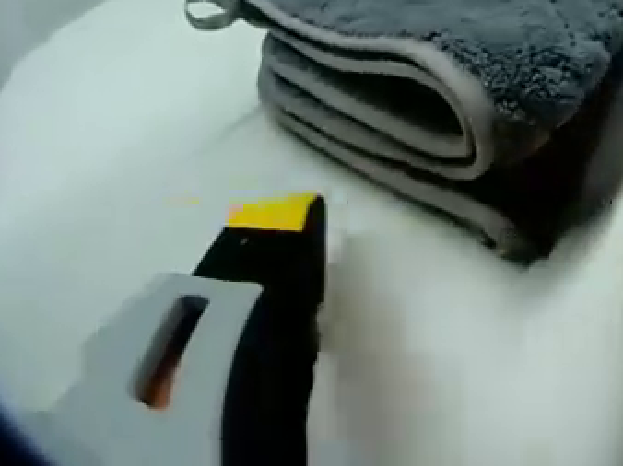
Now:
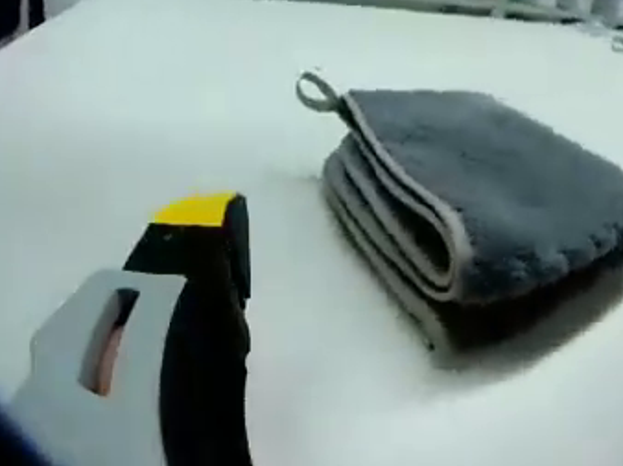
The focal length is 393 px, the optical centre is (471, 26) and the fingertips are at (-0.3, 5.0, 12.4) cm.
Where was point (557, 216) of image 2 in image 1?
[553, 0]
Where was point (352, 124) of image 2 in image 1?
[264, 20]
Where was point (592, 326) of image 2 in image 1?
out of view
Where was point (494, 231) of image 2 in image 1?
[492, 42]
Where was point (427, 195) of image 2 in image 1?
[381, 43]
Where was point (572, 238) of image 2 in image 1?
[590, 16]
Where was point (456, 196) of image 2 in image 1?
[418, 26]
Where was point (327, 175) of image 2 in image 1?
[266, 97]
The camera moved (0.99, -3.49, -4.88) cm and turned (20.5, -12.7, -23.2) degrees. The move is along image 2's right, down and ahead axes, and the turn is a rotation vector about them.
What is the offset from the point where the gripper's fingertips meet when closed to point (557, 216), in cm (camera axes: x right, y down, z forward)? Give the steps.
Match in image 1: (553, 0)
Lens distortion: too large to triangulate
Estimated depth ≈ 16.9 cm
Right of the camera ≈ 4.1 cm
Down from the camera ≈ 9.1 cm
From the fingertips = (right, down, depth) − fingertips = (4.1, 9.1, 16.9) − (-0.3, 5.0, 12.4) = (4.4, 4.1, 4.5) cm
Would closing now pinch that exact spot? no
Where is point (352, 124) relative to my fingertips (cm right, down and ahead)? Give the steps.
Match in image 1: (264, 20)
Lens distortion: too large to triangulate
Estimated depth ≈ 24.7 cm
Right of the camera ≈ -7.9 cm
Down from the camera ≈ 6.5 cm
From the fingertips = (right, down, depth) − fingertips = (-7.9, 6.5, 24.7) − (-0.3, 5.0, 12.4) = (-7.6, 1.5, 12.3) cm
Would closing now pinch that exact spot? no
